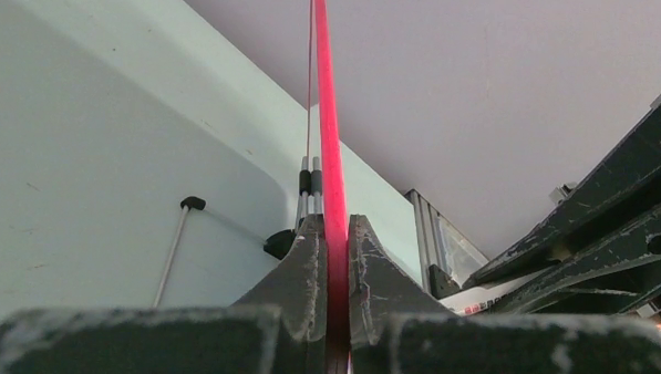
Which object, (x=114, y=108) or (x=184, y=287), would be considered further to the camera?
(x=114, y=108)

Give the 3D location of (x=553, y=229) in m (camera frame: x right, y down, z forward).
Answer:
(0.103, 0.020, 0.216)

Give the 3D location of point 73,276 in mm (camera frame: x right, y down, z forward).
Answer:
(-177, 61, 336)

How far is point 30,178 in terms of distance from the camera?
1.178 feet

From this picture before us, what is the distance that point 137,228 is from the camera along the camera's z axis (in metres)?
0.403

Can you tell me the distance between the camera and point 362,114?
33.98 inches

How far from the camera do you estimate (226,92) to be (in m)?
0.657

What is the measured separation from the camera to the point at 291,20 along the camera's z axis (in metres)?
0.786

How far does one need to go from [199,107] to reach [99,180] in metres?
0.204

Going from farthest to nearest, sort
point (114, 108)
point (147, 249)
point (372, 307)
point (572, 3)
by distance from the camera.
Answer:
1. point (572, 3)
2. point (114, 108)
3. point (147, 249)
4. point (372, 307)

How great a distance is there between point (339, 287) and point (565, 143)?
0.870 m

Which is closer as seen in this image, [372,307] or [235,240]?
[372,307]

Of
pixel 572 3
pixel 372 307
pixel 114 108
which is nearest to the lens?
pixel 372 307

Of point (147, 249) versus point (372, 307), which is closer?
point (372, 307)

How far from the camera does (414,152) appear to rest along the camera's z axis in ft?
2.940

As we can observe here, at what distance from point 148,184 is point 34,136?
0.321 feet

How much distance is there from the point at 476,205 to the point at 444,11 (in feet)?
1.281

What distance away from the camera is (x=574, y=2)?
72.6cm

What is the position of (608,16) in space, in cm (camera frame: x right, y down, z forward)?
(44.6, -27.4, 73.0)

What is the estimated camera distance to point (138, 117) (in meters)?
0.490

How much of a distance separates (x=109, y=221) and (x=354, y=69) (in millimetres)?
541

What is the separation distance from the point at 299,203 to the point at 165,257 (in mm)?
196

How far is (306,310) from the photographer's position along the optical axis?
78 mm
